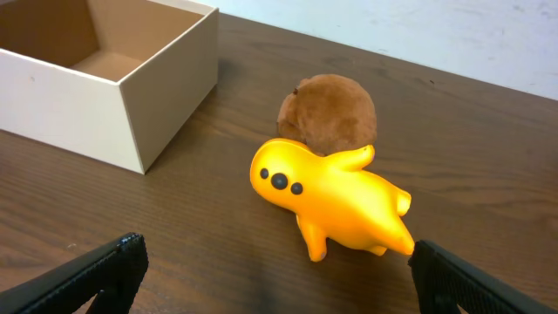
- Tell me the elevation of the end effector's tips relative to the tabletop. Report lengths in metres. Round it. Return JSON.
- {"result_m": 0.14}
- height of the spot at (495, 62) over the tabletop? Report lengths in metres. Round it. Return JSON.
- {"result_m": 0.04}
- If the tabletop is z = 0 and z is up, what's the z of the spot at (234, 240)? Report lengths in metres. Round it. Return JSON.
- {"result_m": 0.00}
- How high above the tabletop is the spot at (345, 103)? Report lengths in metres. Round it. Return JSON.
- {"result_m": 0.08}
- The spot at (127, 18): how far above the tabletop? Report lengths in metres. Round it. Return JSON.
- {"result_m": 0.06}
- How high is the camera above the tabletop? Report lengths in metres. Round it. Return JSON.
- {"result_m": 0.23}
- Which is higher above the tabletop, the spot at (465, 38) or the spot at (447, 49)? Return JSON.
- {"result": "spot at (465, 38)"}
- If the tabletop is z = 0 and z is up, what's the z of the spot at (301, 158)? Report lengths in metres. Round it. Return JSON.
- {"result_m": 0.07}
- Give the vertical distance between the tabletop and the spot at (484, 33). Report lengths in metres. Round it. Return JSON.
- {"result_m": 0.08}
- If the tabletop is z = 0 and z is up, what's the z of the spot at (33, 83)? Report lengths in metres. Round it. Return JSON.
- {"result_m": 0.08}
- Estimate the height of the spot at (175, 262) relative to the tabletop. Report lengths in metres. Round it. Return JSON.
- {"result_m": 0.00}
